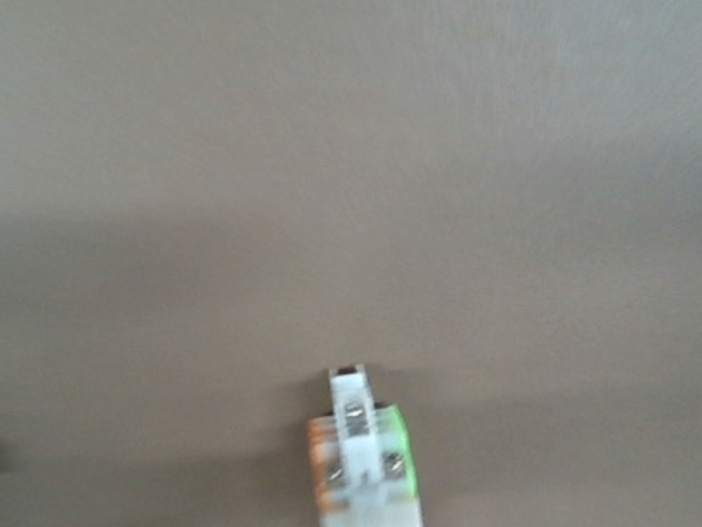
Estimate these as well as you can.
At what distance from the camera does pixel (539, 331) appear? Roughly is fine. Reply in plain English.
That's 231 mm.
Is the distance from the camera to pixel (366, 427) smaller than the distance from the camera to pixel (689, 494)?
yep
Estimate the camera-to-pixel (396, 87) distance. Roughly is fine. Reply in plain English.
Looks like 211 mm.
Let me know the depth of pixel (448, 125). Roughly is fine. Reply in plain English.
Around 215 mm.
